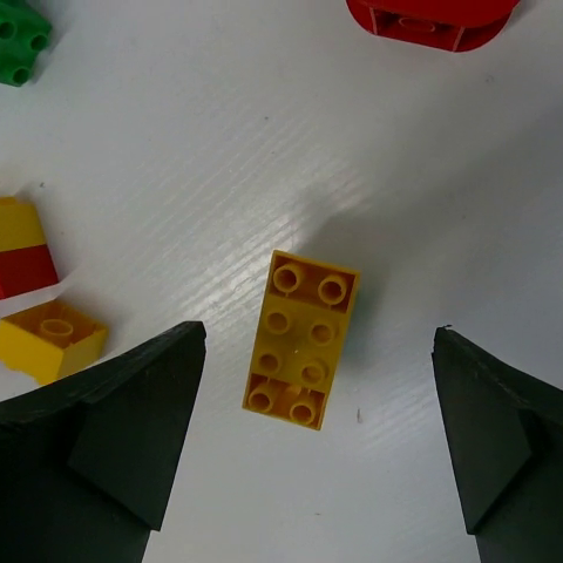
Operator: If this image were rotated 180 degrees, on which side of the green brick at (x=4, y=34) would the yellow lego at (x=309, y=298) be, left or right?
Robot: left
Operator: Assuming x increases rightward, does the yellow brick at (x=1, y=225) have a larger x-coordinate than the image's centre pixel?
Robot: no
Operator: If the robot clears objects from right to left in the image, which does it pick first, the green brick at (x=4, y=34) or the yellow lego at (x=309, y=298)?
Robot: the yellow lego
